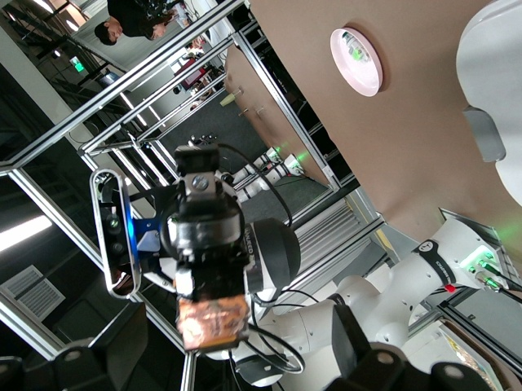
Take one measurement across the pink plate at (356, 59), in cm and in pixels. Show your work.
Real size ≈ 17.5 cm
Opposite edges: (341, 29), (374, 94)
Size in pixels = sqrt((374 - 341)^2 + (94 - 29)^2) = 73 px
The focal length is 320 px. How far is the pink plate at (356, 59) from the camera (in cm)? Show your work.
Distance from the camera = focal length * real size / size in pixels = 320 * 17.5 / 73 = 76.7 cm
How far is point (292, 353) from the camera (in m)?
0.59
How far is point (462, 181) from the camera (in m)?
0.72
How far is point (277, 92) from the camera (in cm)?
202.4
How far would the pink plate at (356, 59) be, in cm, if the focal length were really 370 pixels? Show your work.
Distance from the camera = focal length * real size / size in pixels = 370 * 17.5 / 73 = 88.7 cm
